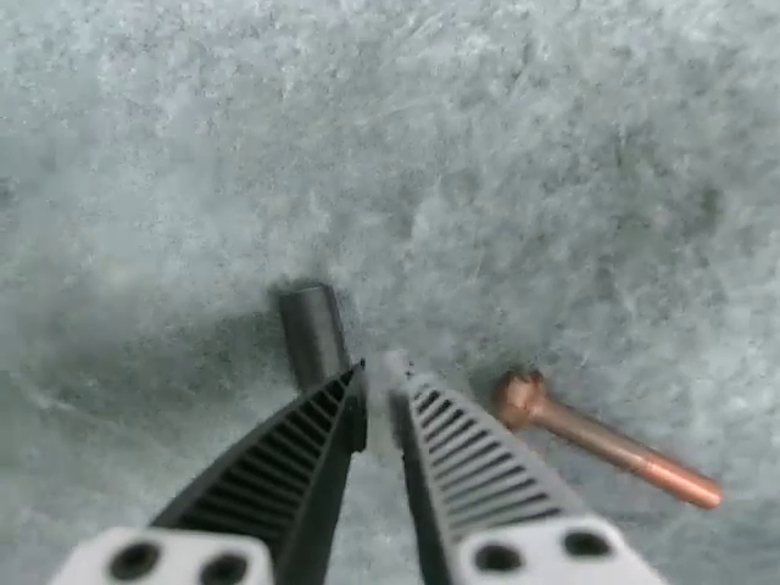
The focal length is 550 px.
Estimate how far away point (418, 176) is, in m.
0.18
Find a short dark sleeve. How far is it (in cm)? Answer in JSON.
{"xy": [311, 330], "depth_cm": 16.9}
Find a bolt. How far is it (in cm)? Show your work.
Position in the image: (603, 439)
Edges: (496, 389), (714, 480)
Size in the image = √((714 − 496)² + (480 − 389)²) = 236 px
Physical size ≈ 7.4 cm
Distance from the camera = focal length × physical size ÷ size in the image = 550 × 7.4 ÷ 236 = 17.2 cm
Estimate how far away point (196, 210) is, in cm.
18.7
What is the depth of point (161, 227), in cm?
18.7
